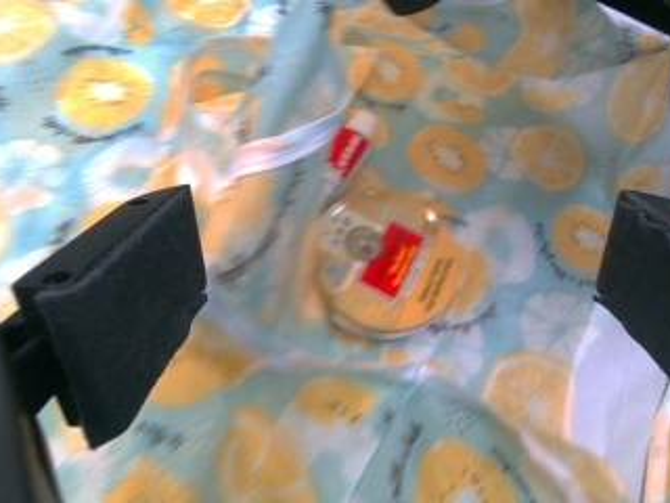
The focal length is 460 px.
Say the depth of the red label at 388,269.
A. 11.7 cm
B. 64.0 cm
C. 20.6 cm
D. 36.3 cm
C
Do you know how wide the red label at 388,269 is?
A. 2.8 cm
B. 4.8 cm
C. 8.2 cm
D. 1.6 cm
D
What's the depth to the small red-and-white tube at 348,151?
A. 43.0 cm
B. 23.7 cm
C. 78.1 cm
B
